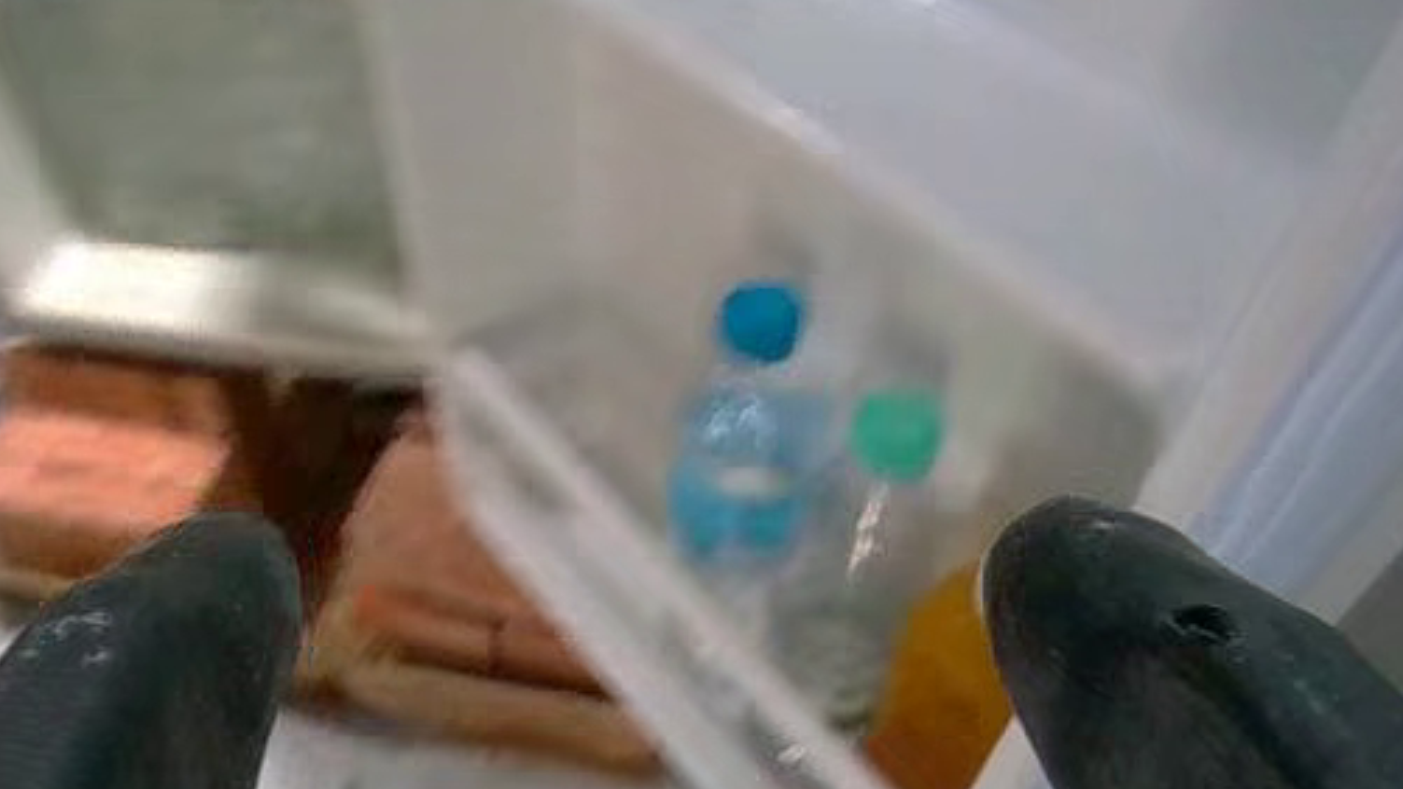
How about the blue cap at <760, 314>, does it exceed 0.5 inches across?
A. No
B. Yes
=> B. Yes
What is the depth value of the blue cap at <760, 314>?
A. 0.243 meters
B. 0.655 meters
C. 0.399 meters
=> C. 0.399 meters
